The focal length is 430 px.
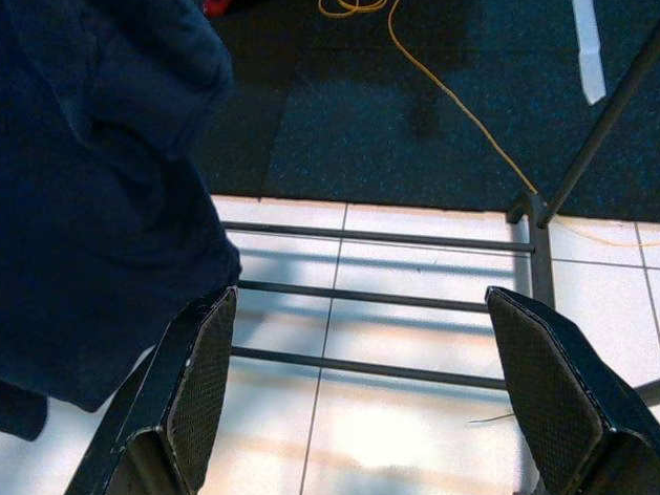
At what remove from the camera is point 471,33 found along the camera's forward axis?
3.437 feet

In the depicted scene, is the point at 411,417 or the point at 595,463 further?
the point at 411,417

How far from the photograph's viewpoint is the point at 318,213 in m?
0.86

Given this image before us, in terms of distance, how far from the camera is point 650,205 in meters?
0.78

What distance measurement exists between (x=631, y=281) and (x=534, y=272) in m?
0.23

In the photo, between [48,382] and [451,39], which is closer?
[48,382]

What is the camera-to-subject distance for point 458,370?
689mm

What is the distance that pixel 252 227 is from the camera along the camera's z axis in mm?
822

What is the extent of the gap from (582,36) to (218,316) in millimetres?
1203

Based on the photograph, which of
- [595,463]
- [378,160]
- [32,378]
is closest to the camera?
[595,463]

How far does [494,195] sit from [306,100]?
49.2 centimetres

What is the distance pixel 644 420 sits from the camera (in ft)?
0.22

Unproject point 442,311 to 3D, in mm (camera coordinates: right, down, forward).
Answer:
(195, 112, 739)

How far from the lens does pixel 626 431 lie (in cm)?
6.4

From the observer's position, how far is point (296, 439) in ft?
2.21

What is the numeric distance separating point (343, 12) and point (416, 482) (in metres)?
1.14

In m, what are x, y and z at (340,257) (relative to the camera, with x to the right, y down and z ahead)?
(0.020, 0.019, 0.813)

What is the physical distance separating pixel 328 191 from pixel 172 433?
2.690ft

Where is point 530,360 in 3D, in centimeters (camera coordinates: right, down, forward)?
(4.2, 2.4, 8.9)

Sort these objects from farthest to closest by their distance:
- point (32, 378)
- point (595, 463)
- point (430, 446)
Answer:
1. point (430, 446)
2. point (32, 378)
3. point (595, 463)

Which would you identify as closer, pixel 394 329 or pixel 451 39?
pixel 394 329

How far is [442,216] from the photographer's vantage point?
82.2cm

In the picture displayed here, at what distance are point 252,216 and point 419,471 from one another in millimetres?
554
